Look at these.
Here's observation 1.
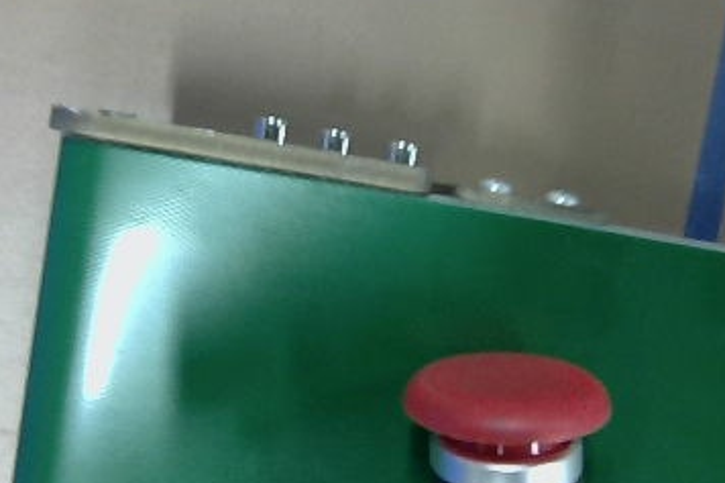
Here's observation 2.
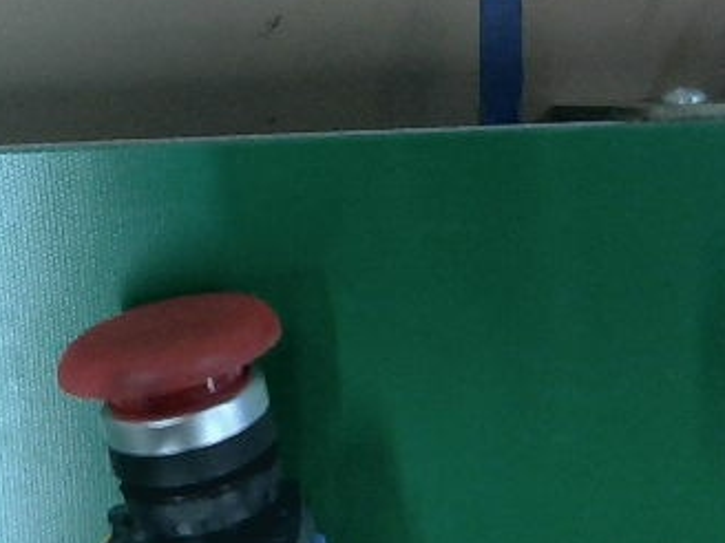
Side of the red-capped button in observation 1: right.
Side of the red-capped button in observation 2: left.
